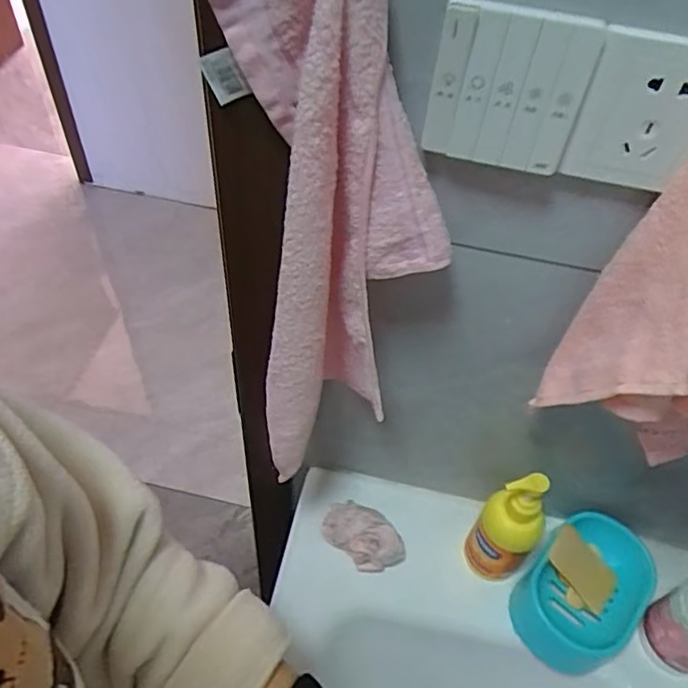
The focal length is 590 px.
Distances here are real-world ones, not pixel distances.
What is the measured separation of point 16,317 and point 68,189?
2.034 ft

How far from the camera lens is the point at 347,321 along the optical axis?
47.3 cm

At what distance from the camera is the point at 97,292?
1.818 meters

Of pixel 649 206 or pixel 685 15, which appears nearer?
pixel 685 15

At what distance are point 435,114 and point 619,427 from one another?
0.355 m

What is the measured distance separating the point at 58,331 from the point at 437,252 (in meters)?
1.639

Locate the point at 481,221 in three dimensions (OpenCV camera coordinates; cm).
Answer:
(9.6, -8.6, 41.5)

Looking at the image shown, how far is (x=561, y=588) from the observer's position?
0.641m

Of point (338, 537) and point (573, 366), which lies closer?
point (573, 366)

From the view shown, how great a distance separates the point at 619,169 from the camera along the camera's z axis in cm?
36.2

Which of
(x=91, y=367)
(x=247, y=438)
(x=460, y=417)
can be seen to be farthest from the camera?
(x=91, y=367)

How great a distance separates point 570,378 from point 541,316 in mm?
54

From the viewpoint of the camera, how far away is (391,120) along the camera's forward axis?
13.69 inches

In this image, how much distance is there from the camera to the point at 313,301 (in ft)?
1.345

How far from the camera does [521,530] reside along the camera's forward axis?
58.7 cm

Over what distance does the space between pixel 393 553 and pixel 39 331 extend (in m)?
1.504

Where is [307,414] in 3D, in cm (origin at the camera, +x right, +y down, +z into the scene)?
(-3.1, 5.9, 49.4)

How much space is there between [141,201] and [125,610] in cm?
201.2

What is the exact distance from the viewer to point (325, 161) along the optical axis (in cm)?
34.1

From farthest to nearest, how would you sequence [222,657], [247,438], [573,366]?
[247,438] > [573,366] > [222,657]

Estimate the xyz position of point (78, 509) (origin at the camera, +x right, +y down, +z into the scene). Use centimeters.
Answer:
(-15.0, 9.4, 33.3)

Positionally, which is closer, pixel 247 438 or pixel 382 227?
pixel 382 227

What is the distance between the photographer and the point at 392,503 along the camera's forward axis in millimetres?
721
